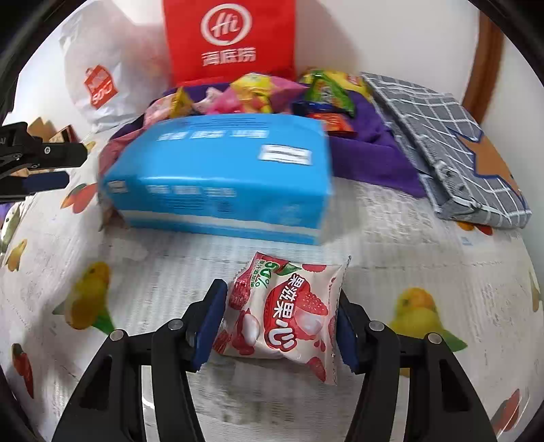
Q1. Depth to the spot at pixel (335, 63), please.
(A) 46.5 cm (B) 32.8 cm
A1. B

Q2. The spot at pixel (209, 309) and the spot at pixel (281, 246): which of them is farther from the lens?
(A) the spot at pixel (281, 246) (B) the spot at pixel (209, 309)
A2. A

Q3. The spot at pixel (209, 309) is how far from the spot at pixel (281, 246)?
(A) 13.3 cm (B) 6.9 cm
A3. B

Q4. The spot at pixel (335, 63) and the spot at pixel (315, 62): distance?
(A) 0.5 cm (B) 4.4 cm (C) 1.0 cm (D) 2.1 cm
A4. B

